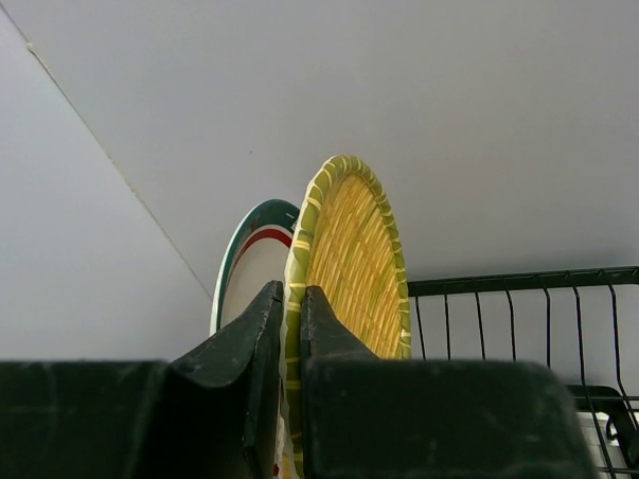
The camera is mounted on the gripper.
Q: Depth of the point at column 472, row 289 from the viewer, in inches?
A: The depth is 13.5 in.
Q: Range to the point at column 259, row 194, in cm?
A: It's roughly 31.6 cm from the lens.
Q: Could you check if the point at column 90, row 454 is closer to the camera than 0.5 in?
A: No
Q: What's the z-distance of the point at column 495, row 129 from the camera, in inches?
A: I'd say 10.2 in.
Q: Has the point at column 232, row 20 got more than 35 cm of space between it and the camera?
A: No
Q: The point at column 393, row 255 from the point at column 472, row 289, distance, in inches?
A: About 4.6 in, straight-line.
